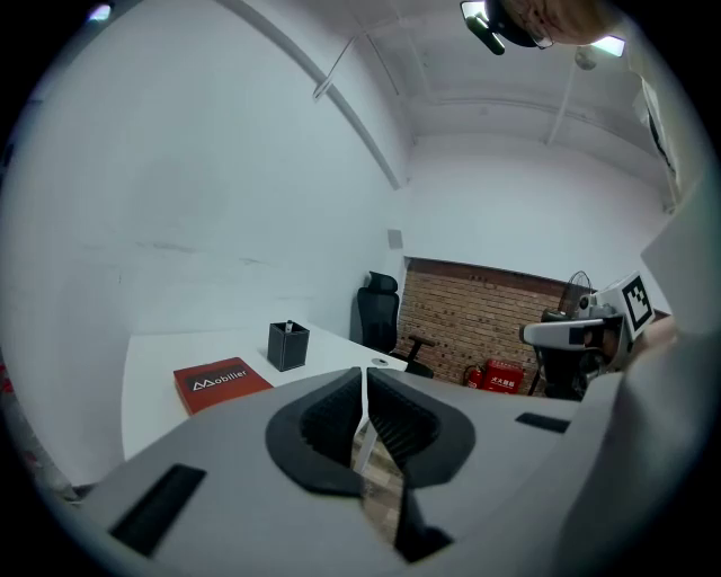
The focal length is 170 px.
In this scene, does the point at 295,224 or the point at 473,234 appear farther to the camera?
the point at 473,234

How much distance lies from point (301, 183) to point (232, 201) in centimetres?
34.1

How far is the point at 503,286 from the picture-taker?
1.403 metres

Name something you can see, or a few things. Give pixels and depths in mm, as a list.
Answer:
- pen (290, 326): 421 mm

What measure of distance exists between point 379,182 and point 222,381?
5.115ft

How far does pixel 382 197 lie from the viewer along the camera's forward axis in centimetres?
139.5

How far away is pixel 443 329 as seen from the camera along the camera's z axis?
1657 millimetres

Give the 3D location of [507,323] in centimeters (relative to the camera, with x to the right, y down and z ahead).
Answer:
(147.1, 37.0, 137.2)

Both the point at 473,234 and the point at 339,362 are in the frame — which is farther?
the point at 473,234

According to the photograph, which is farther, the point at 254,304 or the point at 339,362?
the point at 254,304

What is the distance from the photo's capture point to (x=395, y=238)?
5.322 ft

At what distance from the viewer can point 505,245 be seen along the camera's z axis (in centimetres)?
127.0

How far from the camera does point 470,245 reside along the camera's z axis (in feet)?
4.632

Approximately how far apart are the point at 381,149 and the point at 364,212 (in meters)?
0.537

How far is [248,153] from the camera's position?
18.17 inches

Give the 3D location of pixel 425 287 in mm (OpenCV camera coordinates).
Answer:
(693, 9, 1751)

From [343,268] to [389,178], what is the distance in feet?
3.339

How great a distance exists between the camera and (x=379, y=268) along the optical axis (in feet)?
5.244
